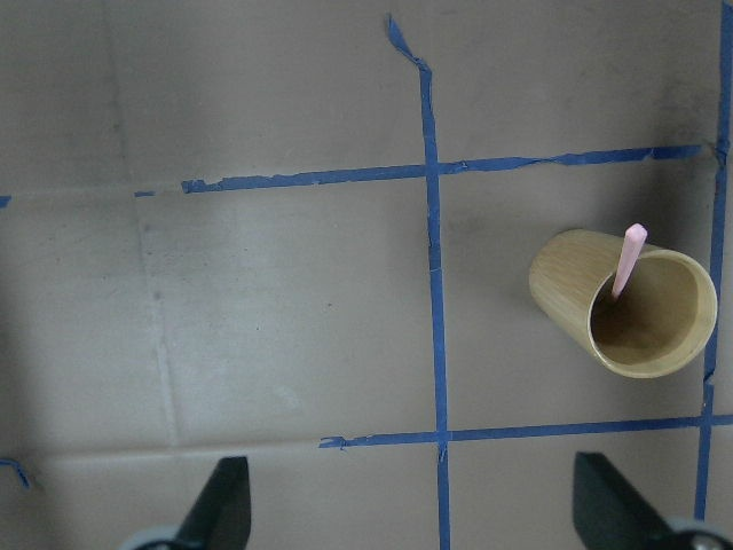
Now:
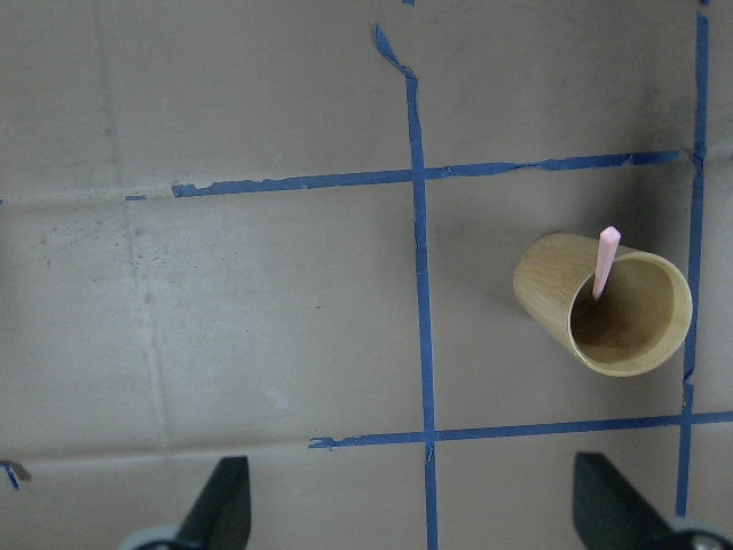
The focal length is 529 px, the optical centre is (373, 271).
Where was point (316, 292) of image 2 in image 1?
[327, 290]
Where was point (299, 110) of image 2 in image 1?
[310, 104]
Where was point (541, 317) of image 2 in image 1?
[558, 317]
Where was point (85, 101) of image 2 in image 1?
[93, 95]
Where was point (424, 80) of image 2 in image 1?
[438, 73]
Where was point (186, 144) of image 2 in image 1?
[195, 139]
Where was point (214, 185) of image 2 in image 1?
[224, 180]
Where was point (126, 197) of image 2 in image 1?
[135, 193]
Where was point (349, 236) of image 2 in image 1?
[361, 233]
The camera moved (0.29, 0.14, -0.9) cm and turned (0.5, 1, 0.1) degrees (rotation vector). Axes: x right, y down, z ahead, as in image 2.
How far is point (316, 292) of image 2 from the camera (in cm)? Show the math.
Match in image 1: (327, 290)
Lens distortion: small
Without the rotation = (327, 290) rotated by (-0.5, -1, -0.1) degrees = (318, 295)
Disparity in y = 295 − 292 = 3 px, too small to triangulate
Estimated depth ≈ 46.6 cm
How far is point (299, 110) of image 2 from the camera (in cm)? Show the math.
Match in image 1: (310, 104)
Lens distortion: small
Without the rotation = (310, 104) rotated by (-0.5, -1, -0.1) degrees = (301, 109)
Disparity in x = 301 − 299 = 2 px, too small to triangulate
Estimated depth ≈ 43.7 cm
